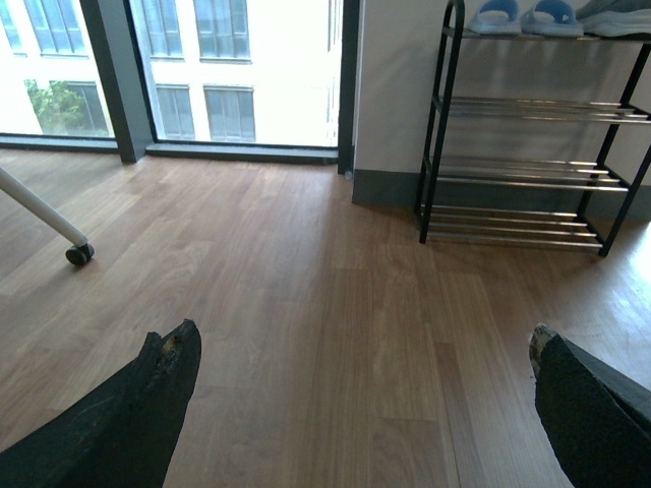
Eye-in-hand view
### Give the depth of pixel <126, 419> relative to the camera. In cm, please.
6.9 cm

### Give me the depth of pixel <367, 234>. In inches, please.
43.3 in

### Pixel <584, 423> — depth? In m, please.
0.079 m

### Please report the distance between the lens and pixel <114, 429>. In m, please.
0.066 m

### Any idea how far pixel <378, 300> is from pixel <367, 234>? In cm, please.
26.7 cm

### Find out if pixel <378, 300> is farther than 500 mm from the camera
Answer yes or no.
Yes

